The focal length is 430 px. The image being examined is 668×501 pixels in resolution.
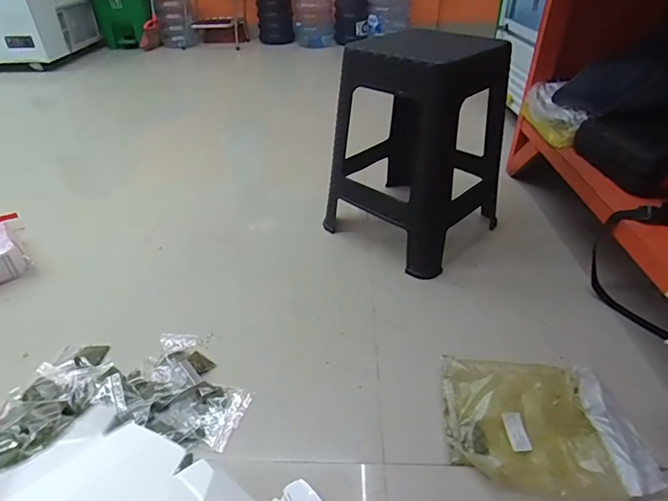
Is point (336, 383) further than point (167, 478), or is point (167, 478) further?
point (336, 383)

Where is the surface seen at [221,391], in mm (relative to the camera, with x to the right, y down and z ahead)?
(-200, 250, 759)

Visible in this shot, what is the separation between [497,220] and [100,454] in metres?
1.066

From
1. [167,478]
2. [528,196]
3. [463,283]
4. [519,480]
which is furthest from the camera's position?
[528,196]

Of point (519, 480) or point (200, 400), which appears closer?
point (519, 480)

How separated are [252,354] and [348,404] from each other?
0.687 feet

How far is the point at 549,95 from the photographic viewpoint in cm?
126.8

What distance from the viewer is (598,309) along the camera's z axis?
2.905 ft

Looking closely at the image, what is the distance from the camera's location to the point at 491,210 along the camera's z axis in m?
1.202

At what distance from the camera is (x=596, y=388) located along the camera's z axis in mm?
718

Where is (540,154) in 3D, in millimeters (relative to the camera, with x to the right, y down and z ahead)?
(599, -278, 1239)

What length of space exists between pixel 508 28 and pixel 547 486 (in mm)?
1967

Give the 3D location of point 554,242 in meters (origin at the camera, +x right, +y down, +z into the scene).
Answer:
(0.574, -0.020, 1.113)

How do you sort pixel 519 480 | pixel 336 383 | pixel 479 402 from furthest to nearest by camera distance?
pixel 336 383 > pixel 479 402 > pixel 519 480

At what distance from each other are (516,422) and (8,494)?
67.0 cm

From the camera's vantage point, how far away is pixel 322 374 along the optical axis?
79.7 cm

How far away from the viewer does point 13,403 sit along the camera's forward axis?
723mm

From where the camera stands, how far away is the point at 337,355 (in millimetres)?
812

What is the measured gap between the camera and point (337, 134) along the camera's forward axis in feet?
3.410

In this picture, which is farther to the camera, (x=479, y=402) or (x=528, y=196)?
(x=528, y=196)

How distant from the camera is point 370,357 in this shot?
0.820 m

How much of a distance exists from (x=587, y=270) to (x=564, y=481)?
53.6cm

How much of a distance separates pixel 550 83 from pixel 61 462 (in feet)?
4.784
